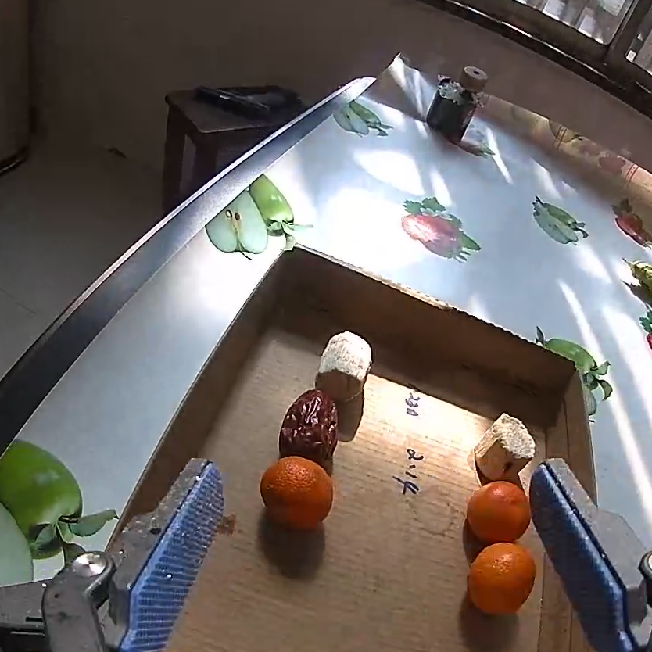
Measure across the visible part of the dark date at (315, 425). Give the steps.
Real size: about 2.6 cm
Opposite edges: (284, 420), (338, 430)
Apparent size = sqrt((338 - 284)^2 + (430 - 420)^2) = 55 px
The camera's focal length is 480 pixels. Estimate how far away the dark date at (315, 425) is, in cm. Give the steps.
Depth = focal length * real size / apparent size = 480 * 2.6 / 55 = 22.7 cm
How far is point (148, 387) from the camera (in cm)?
22.0
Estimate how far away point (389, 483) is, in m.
0.237
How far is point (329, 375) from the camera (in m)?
0.247
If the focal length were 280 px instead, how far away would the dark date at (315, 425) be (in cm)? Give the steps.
Depth = focal length * real size / apparent size = 280 * 2.6 / 55 = 13.2 cm
